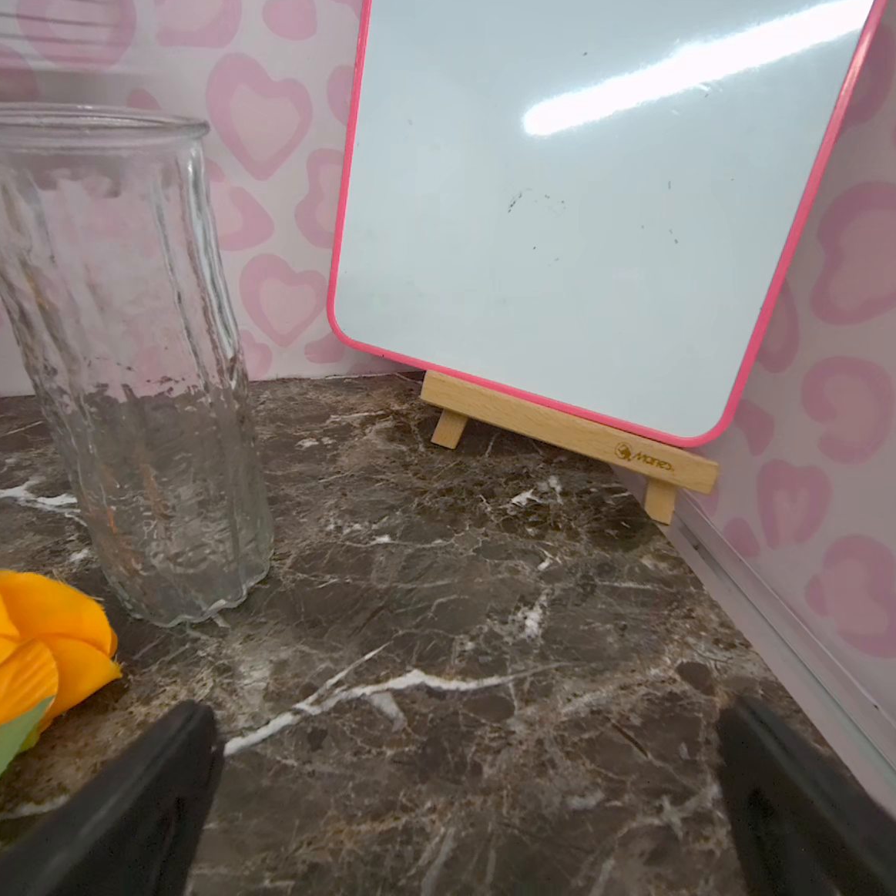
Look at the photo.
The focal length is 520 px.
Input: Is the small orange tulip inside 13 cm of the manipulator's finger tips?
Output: no
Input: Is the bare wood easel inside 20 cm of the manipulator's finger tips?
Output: no
